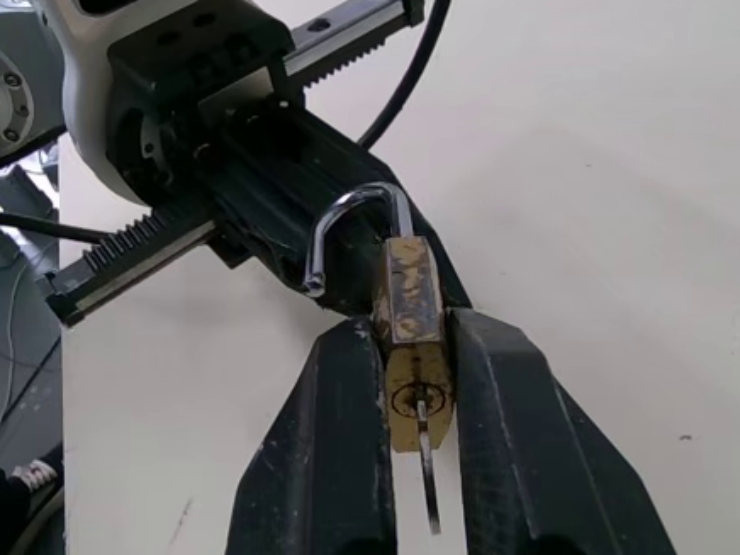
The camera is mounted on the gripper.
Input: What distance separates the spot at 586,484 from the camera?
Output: 6.6 cm
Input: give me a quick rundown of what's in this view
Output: A dark gripper's fingers are holding a brass padlock with its shackle open and a key in the keyhole. Another robot gripper with toothed rails sits just behind it, over a white surface. Some cables and part of a person's shoe show at the left edge.
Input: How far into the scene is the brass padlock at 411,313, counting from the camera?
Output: 9.8 cm
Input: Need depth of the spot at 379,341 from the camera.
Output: 9.5 cm
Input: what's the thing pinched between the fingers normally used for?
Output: It's used to secure things like gates, lockers or chains so they can't be opened without a key.
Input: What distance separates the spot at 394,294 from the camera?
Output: 10.0 cm
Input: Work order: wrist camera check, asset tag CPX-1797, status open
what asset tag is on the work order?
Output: CPX-1797
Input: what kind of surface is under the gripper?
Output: A plain white tabletop
